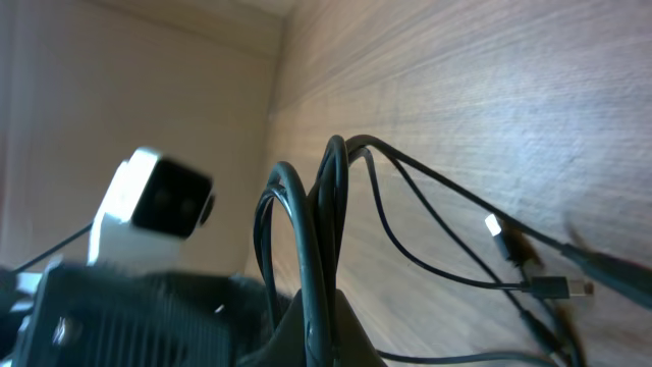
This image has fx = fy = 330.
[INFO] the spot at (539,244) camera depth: 18.6 cm
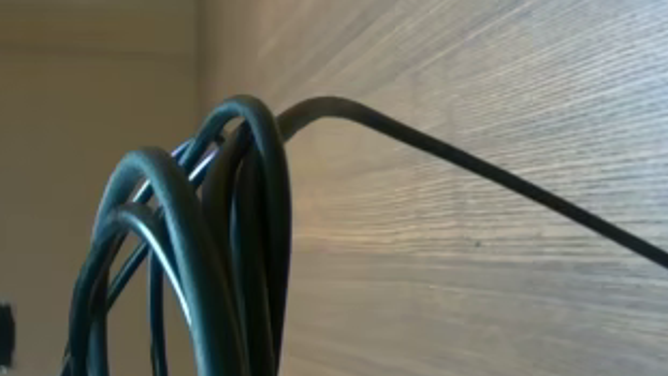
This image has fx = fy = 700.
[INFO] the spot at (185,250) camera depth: 8.1 cm
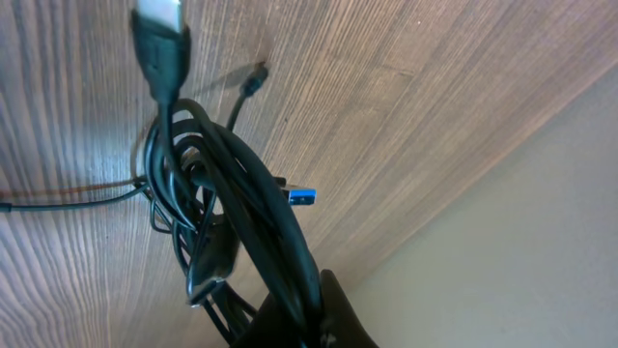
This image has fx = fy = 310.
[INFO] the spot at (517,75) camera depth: 30.5 cm
